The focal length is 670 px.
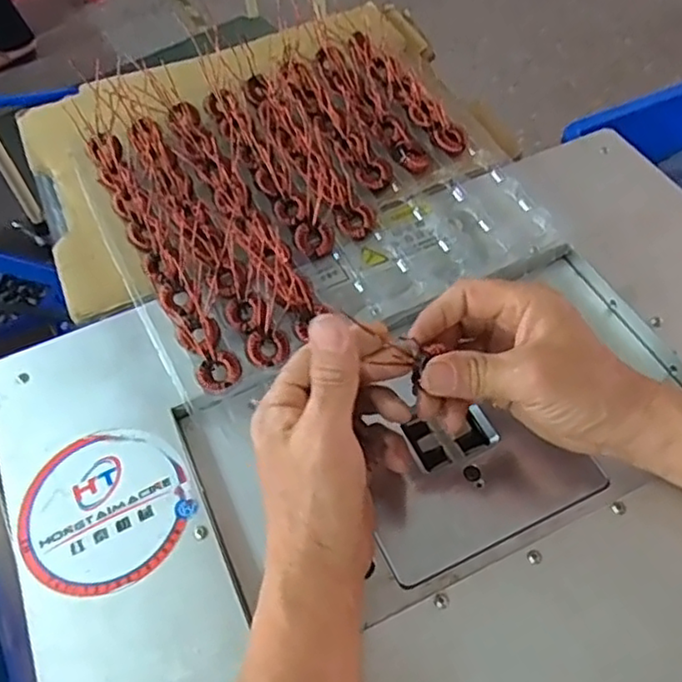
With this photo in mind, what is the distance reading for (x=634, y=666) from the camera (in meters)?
0.321

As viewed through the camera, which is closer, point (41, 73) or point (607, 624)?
point (607, 624)

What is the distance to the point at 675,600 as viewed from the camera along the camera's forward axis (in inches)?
13.11

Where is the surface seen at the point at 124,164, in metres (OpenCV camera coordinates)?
(-0.167, -0.136, 0.513)

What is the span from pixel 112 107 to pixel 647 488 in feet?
1.522

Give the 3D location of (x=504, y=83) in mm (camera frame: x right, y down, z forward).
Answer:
(436, -684, 1770)

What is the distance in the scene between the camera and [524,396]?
1.106 ft

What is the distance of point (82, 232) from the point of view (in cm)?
50.9

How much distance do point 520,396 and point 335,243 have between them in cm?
18.9

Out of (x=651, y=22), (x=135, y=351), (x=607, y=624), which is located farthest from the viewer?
(x=651, y=22)

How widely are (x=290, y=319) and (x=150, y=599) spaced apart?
0.182m

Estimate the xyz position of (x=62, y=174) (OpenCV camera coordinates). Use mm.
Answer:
(-228, -136, 543)

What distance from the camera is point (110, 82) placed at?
52.5cm

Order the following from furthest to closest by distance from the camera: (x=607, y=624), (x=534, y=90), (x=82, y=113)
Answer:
(x=534, y=90), (x=82, y=113), (x=607, y=624)

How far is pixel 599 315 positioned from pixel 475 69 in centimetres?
157.2

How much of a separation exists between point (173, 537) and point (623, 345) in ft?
1.032

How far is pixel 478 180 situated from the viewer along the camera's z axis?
0.498 m

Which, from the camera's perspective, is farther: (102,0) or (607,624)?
(102,0)

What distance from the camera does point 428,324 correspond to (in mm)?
366

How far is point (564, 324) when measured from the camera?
0.354 meters

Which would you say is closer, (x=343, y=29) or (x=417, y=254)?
(x=417, y=254)

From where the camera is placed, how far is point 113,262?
0.488 meters

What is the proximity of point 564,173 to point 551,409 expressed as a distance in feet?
0.774
